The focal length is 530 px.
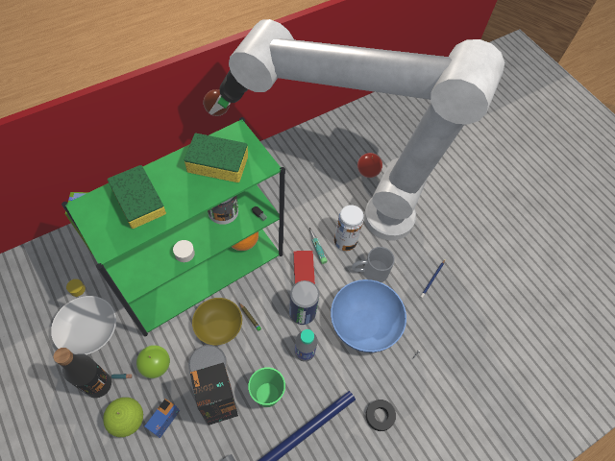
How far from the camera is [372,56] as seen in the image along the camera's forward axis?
100.6 cm

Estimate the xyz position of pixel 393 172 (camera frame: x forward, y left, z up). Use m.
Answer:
(1.245, -0.203, 0.137)

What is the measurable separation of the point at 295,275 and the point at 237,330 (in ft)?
0.648

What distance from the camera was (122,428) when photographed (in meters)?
1.087

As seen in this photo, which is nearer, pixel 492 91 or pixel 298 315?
pixel 492 91

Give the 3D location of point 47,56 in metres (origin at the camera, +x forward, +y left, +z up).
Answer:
(2.543, 1.251, 0.839)

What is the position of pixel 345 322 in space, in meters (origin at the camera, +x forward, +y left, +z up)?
(1.285, -0.092, -0.223)

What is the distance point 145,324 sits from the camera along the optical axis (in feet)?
4.125

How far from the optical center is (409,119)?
162.3cm

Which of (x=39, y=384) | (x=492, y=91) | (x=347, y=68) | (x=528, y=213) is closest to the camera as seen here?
(x=492, y=91)

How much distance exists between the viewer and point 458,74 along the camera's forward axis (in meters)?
0.914

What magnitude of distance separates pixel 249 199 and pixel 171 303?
1.059 ft

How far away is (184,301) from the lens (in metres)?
1.291

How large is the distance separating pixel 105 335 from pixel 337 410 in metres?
0.565

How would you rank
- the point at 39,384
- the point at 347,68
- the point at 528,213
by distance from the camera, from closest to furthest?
1. the point at 347,68
2. the point at 39,384
3. the point at 528,213

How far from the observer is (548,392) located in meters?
1.234

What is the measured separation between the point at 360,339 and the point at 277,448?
0.313 meters

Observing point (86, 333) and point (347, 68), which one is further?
point (86, 333)

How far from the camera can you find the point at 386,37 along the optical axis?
1.728 metres

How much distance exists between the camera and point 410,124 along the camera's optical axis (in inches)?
63.55

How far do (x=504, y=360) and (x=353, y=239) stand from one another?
465 millimetres

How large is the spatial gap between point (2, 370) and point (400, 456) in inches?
35.77
